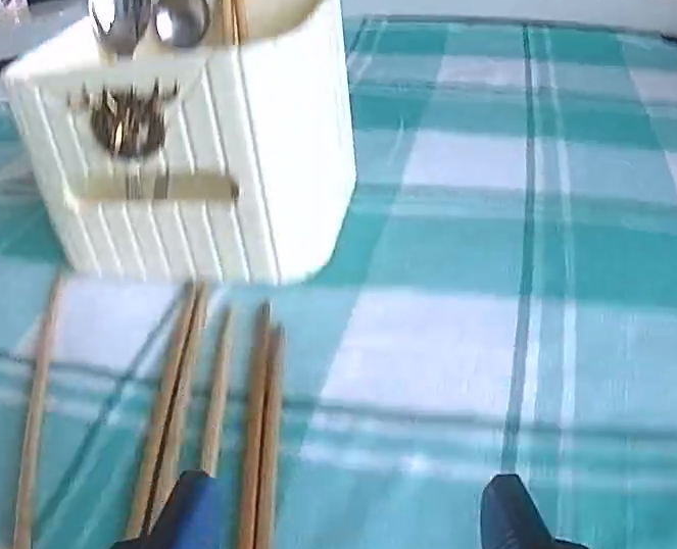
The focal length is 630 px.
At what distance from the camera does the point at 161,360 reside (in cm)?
28.3

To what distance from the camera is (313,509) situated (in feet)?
0.705

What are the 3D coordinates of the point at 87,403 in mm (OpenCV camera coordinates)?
(-114, 57, 265)

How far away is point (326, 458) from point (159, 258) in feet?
0.485

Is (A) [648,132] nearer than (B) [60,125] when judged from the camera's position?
No

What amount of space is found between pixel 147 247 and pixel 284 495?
15.7 centimetres

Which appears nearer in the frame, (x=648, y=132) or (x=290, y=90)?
(x=290, y=90)

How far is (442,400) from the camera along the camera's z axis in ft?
0.818

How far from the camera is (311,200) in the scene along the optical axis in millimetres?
302

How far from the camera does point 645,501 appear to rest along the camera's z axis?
19.9 centimetres

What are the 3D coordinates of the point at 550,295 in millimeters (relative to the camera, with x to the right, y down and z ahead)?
(103, 9, 292)

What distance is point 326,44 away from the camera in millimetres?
294

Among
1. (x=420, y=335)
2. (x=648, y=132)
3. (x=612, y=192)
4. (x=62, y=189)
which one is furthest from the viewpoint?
(x=648, y=132)

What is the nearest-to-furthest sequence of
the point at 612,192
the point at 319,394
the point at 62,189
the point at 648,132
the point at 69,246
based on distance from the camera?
the point at 319,394 < the point at 62,189 < the point at 69,246 < the point at 612,192 < the point at 648,132

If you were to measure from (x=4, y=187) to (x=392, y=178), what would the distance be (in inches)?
12.24

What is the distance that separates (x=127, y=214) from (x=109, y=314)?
0.054 metres

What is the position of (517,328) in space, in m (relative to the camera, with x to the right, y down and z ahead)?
(0.082, 0.024, 0.278)

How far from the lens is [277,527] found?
210 millimetres

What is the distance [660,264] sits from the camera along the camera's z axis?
30.2 centimetres

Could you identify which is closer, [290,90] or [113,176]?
[290,90]

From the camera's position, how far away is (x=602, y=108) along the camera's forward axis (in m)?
0.458

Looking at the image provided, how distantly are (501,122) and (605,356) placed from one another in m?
0.241

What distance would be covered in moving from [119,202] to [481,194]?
0.207m
